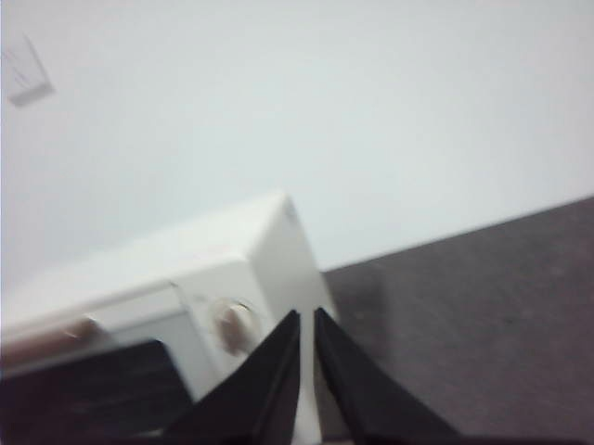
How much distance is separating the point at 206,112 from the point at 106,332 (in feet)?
1.465

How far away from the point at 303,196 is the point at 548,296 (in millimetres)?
398

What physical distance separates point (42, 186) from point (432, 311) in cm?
71.2

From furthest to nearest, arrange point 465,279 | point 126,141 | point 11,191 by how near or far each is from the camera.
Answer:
1. point 11,191
2. point 126,141
3. point 465,279

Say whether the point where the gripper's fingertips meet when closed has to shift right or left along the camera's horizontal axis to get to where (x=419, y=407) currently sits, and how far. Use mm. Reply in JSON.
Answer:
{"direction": "right", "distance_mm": 19}

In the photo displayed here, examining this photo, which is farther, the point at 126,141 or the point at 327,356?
the point at 126,141

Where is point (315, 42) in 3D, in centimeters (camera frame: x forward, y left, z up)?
(64.7, -1.6, 27.6)

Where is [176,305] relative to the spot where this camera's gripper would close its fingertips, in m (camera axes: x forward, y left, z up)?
(0.208, 0.102, -0.037)

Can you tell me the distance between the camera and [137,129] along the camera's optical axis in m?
0.722

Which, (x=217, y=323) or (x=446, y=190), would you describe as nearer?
(x=217, y=323)

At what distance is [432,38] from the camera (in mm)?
629

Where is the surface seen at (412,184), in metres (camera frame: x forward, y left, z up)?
(0.703, -0.182, 0.063)

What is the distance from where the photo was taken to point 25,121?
73.9 centimetres

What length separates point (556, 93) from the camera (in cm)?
63.7

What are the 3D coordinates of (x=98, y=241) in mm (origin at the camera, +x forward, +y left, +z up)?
(802, 392, -39)

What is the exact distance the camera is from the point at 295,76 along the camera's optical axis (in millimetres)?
666

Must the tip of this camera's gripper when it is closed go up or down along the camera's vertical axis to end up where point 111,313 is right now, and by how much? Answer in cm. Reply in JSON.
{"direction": "down", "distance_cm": 4.6}

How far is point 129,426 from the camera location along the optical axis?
1.259ft

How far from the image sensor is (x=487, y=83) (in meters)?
0.642

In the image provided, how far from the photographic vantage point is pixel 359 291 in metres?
0.647

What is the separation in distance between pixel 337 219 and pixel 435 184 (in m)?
0.175

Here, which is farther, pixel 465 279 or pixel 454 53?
pixel 454 53

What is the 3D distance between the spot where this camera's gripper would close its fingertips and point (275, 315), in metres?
0.211

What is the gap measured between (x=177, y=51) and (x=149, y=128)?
137 millimetres

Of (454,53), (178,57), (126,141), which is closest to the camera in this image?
(454,53)

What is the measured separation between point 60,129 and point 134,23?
229 mm

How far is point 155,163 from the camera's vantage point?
29.09 inches
